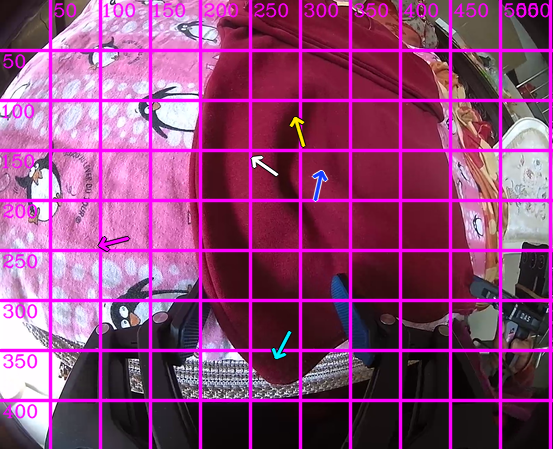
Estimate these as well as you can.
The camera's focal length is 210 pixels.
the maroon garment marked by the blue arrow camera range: 143 mm
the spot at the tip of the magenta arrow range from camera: 93 mm
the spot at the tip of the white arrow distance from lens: 128 mm
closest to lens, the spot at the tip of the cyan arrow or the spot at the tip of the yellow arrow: the spot at the tip of the cyan arrow
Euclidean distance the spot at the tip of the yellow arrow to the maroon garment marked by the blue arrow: 48 mm
